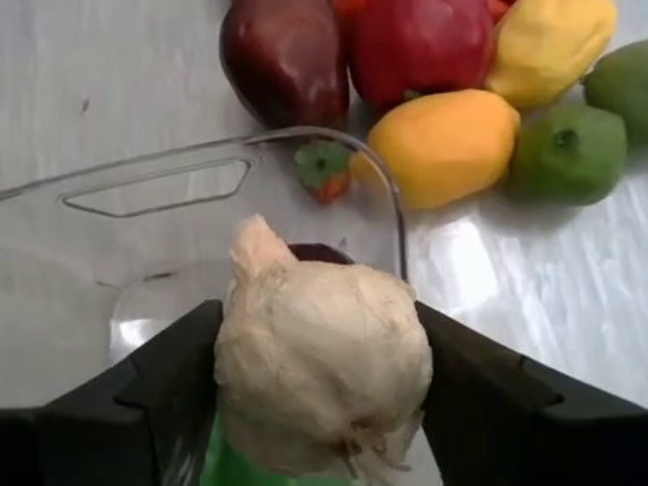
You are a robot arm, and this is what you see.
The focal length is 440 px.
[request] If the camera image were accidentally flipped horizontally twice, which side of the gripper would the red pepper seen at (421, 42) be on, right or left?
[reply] right
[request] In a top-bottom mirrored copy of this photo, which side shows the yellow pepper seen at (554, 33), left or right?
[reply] right
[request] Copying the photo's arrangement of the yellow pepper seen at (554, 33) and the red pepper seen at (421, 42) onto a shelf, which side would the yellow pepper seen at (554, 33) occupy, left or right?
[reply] right
